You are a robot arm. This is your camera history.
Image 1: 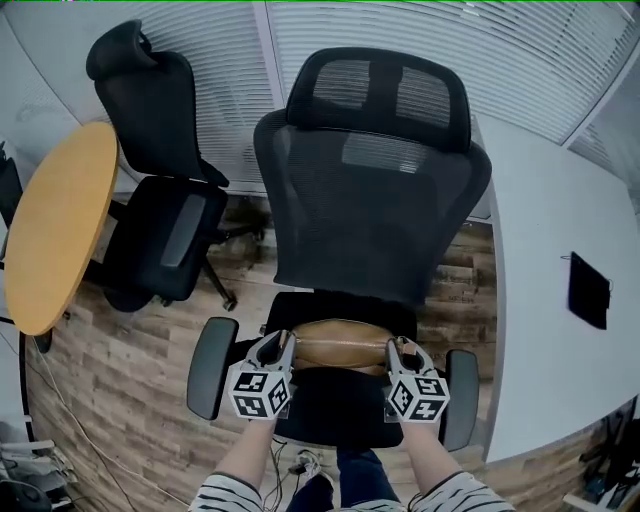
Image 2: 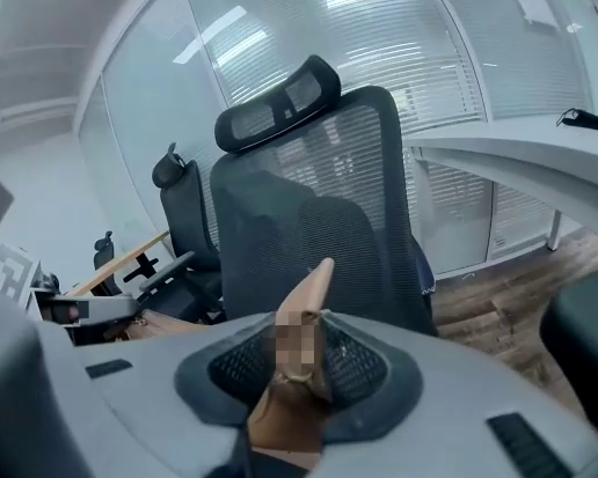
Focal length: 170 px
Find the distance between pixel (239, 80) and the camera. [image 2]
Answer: 57.3 cm
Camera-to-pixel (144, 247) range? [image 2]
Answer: 70.1 cm
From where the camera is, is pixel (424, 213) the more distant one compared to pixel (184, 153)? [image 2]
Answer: nope
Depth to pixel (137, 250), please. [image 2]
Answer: 66.4 cm
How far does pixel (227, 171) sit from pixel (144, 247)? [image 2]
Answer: 65.6 cm
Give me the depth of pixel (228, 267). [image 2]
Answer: 41.6 cm
